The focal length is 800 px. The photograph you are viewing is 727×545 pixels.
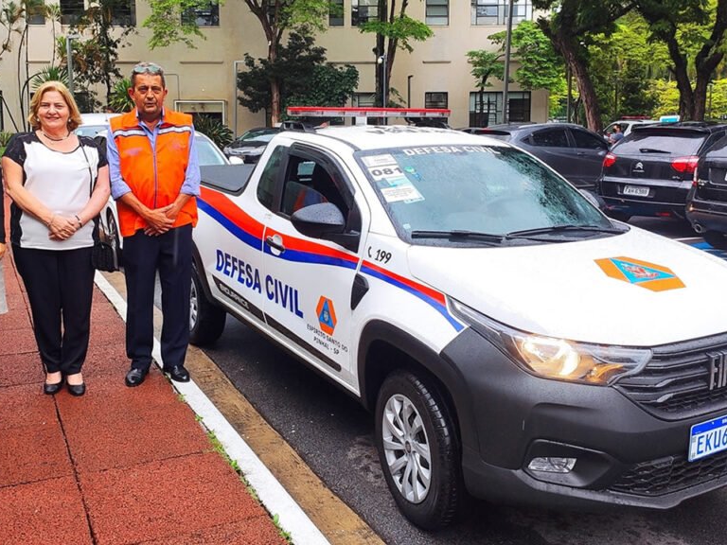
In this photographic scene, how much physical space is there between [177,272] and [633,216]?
9.72 m

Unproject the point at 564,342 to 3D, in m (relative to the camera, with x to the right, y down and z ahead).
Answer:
(0.74, 0.26, 2.97)

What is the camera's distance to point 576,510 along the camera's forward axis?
9.83ft

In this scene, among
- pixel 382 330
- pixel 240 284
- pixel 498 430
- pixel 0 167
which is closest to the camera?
pixel 498 430

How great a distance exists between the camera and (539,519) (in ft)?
12.0

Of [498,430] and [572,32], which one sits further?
[572,32]

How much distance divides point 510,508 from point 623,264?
4.01 ft

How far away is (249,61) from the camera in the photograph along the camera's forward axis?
1233 inches

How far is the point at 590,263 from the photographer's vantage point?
11.6ft

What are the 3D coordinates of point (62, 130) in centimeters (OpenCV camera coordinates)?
(-167, -79, 440)

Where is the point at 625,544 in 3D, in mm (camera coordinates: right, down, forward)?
(1114, 1160, 3464)

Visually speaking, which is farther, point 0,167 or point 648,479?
point 0,167

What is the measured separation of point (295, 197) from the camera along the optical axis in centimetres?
473

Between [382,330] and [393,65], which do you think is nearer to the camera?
[382,330]

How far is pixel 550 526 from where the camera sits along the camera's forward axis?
3.59 metres

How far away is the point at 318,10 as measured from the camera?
29.0 meters

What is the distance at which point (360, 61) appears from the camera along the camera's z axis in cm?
3430

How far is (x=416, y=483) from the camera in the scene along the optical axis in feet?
11.3

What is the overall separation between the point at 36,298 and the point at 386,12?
96.6ft

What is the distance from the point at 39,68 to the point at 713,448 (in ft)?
105

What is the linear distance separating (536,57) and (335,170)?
32864 mm

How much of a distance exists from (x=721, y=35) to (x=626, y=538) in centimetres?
1890

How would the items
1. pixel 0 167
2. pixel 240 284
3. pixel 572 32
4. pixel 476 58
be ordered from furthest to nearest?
pixel 476 58 → pixel 572 32 → pixel 240 284 → pixel 0 167
